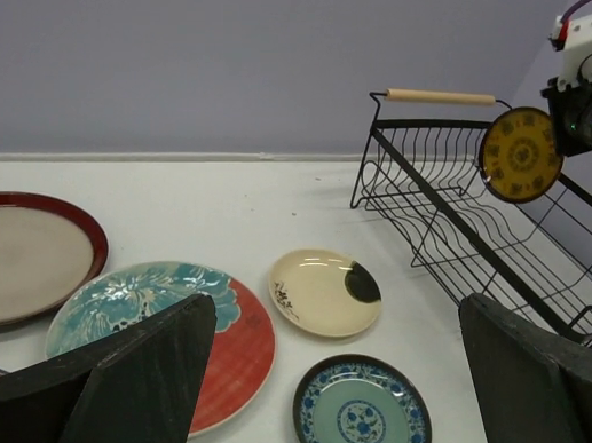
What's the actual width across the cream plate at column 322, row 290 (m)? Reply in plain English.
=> From the image, the width of the cream plate at column 322, row 290 is estimated at 0.149 metres.
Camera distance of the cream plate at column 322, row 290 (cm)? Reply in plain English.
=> The distance from the camera to the cream plate at column 322, row 290 is 59.4 centimetres.
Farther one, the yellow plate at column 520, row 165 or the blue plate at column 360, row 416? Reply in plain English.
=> In this photo, of the yellow plate at column 520, row 165 and the blue plate at column 360, row 416, the more distant one is the yellow plate.
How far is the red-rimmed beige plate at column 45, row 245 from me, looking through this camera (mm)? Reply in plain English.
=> Along the camera's viewing axis, the red-rimmed beige plate at column 45, row 245 is 501 millimetres out.
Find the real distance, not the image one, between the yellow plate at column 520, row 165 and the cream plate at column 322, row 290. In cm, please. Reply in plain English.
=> The real-world distance between the yellow plate at column 520, row 165 and the cream plate at column 322, row 290 is approximately 36.2 centimetres.
